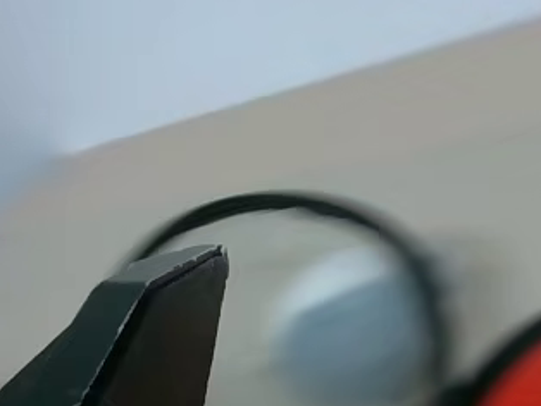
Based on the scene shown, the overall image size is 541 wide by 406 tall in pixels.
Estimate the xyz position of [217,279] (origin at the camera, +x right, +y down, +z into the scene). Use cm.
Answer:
(-0.7, 1.1, 10.1)

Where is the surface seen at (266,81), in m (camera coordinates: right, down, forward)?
(-0.002, -0.122, 0.688)

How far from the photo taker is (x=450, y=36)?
22.19 inches

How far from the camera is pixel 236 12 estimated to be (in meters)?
0.648

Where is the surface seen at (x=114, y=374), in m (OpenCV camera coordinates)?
(-0.015, 0.017, 0.069)

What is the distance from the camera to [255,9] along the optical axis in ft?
2.089

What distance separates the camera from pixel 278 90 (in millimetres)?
687

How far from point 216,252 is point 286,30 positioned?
0.558 meters

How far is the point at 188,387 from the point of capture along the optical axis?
0.088 m

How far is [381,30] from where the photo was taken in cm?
59.0

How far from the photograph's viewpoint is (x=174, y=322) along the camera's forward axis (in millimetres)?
84

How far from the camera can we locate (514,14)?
1.722 ft

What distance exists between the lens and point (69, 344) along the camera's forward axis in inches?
2.86
